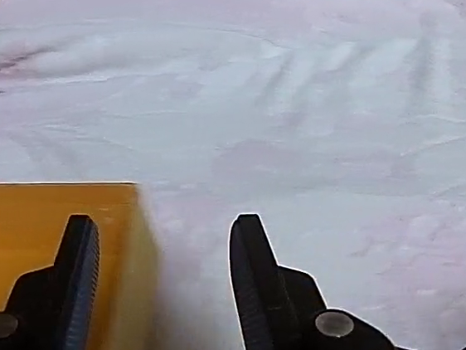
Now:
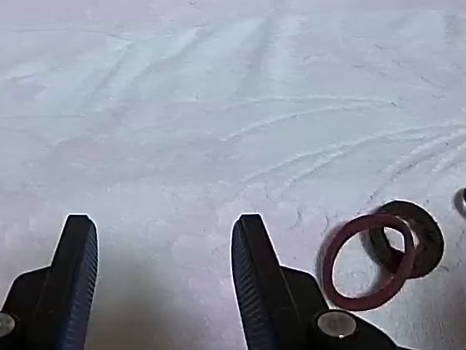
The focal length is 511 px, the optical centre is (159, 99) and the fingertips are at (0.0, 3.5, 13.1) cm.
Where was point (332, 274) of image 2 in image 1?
out of view
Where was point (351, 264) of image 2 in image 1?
out of view
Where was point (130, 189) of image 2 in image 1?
[319, 196]
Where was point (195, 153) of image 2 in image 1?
[377, 165]
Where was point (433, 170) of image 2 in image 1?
out of view
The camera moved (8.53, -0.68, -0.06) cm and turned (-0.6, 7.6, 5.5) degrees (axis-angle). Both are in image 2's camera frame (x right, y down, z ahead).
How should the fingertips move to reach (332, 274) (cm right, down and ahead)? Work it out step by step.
Match in image 1: out of view, so can't triangulate
Estimated depth ≈ 24.7 cm
Right of the camera ≈ 9.1 cm
Down from the camera ≈ 9.2 cm
From the fingertips = (right, down, depth) - fingertips = (9.1, 9.2, 24.7) - (0.0, 3.5, 13.1) = (9.1, 5.7, 11.6) cm
Between the fingers? no
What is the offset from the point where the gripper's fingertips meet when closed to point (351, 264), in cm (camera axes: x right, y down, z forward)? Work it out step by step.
Match in image 1: out of view, so can't triangulate
Estimated depth ≈ 24.9 cm
Right of the camera ≈ 10.3 cm
Down from the camera ≈ 8.8 cm
From the fingertips = (right, down, depth) - fingertips = (10.3, 8.8, 24.9) - (0.0, 3.5, 13.1) = (10.3, 5.3, 11.8) cm
Between the fingers? no
